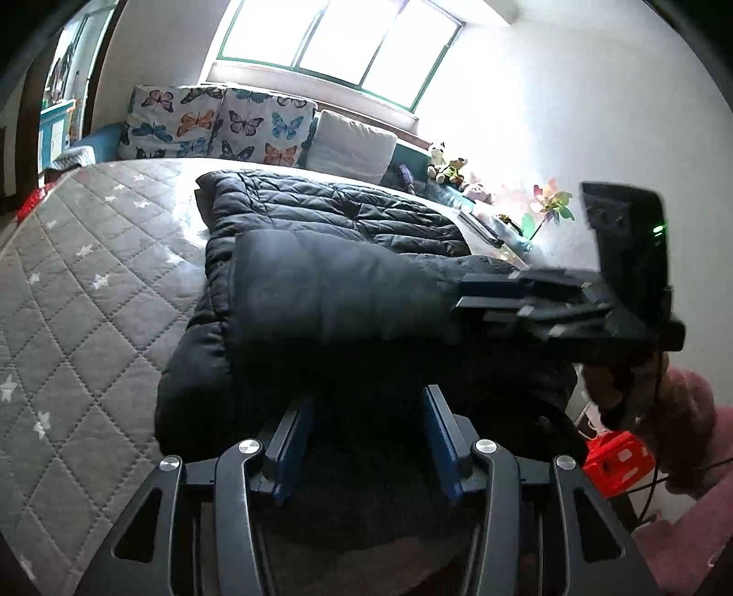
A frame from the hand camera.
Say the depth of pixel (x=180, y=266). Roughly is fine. ~9 in
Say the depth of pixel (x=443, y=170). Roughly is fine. ~80 in
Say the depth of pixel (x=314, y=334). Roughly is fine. ~5 in
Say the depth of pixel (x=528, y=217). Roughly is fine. ~59 in
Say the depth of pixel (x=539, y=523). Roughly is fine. ~2 in
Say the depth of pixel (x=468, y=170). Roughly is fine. ~79 in
